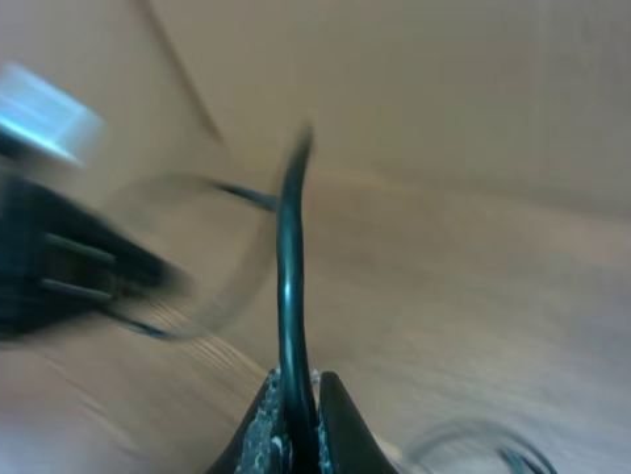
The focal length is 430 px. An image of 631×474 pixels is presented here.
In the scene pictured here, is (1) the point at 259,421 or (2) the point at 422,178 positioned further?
(2) the point at 422,178

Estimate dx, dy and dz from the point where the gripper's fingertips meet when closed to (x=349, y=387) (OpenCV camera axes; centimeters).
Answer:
(3.9, 13.7, 39.0)

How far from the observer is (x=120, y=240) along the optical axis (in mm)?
225

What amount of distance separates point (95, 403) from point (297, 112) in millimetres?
549

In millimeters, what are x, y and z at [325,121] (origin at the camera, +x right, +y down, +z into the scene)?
(17, -194, 720)

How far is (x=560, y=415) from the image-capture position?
15.65 inches

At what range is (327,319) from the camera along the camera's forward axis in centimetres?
55.4

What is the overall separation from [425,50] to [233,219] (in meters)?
0.417

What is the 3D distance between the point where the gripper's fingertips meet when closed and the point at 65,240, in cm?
15.9

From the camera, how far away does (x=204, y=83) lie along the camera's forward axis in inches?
33.73

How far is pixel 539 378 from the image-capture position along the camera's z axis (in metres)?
0.424

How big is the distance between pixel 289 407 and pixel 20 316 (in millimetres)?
158

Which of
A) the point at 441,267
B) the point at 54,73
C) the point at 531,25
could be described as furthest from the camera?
the point at 54,73

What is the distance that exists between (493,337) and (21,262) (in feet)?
1.446

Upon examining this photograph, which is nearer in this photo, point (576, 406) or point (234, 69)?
point (576, 406)

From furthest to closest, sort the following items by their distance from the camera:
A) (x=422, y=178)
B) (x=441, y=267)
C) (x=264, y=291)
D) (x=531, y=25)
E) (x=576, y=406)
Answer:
(x=422, y=178), (x=264, y=291), (x=441, y=267), (x=531, y=25), (x=576, y=406)

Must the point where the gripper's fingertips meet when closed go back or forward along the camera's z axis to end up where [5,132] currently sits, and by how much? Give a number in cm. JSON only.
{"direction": "forward", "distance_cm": 11.0}

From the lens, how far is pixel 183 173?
919 millimetres

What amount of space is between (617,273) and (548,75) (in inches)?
8.97

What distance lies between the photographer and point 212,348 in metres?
0.585

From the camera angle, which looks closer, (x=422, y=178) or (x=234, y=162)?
(x=422, y=178)

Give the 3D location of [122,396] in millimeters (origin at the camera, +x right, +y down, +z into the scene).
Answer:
(-264, 219, 582)

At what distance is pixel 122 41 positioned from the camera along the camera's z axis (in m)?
0.787

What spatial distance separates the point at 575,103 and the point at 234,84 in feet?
1.867

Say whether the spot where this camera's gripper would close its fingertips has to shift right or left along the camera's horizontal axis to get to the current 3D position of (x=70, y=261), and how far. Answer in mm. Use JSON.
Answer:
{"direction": "left", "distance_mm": 115}

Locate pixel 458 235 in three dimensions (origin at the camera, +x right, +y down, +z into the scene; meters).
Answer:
(0.191, -0.003, 0.572)

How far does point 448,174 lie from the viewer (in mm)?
643
